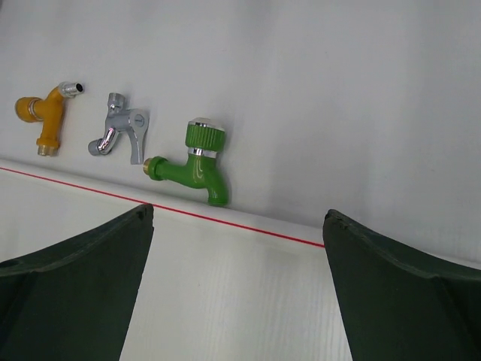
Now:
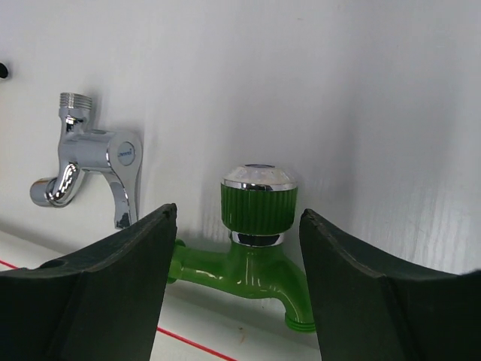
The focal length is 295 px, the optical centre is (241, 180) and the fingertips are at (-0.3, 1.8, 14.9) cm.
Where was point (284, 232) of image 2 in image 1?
[216, 152]
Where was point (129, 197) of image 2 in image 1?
[139, 144]
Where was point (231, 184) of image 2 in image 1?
[192, 123]
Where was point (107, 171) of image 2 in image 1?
[129, 129]
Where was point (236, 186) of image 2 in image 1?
[193, 124]
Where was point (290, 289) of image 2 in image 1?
[213, 182]
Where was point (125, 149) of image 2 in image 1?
[138, 118]
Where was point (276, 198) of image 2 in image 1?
[213, 132]
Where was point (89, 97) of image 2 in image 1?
[124, 96]
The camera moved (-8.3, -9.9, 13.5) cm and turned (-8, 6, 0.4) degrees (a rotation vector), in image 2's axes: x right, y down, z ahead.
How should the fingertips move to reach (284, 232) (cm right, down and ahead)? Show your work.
In image 1: (216, 152)
Lens distortion: small
Without the rotation = (216, 152) rotated by (8, -6, -0.4) degrees = (183, 109)
Shift in y = 109 - 232 = -123 px
Pixels from centre = 109 - 180 = -71 px
Depth = (focal length * move down - pixels from centre * move ahead) / shift = (295 * (-9.9) - (-71) * 13.5) / (-123) = (-2920.5 - (-958.5)) / (-123) = -1962 / (-123) = 16.0 cm
Right of the camera = (x - centre x) * depth / focal length = (284 - 241) * 16.0 / 295 = 2.3 cm
Down from the camera = (y - centre y) * depth / focal length = (232 - 180) * 16.0 / 295 = 2.8 cm
Offset = (right, down, depth) - fingertips = (2.3, 2.8, 16.0) - (-0.3, 1.8, 14.9) = (2.6, 1.0, 1.1) cm
If I closed now, would that point be between the fingertips? maybe
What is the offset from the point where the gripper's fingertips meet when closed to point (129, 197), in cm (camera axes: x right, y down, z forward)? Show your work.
In image 1: (139, 144)
Lens distortion: small
Without the rotation = (139, 144) rotated by (8, -6, -0.4) degrees = (99, 99)
Shift in y = 99 - 197 = -98 px
Pixels from centre = 99 - 180 = -81 px
Depth = (focal length * move down - pixels from centre * move ahead) / shift = (295 * (-9.9) - (-81) * 13.5) / (-98) = (-2920.5 - (-1093.5)) / (-98) = -1827 / (-98) = 18.6 cm
Right of the camera = (x - centre x) * depth / focal length = (129 - 241) * 18.6 / 295 = -7.1 cm
Down from the camera = (y - centre y) * depth / focal length = (197 - 180) * 18.6 / 295 = 1.1 cm
Offset = (right, down, depth) - fingertips = (-7.1, 1.1, 18.6) - (-0.3, 1.8, 14.9) = (-6.8, -0.7, 3.7) cm
If I closed now, would that point be between the fingertips? no
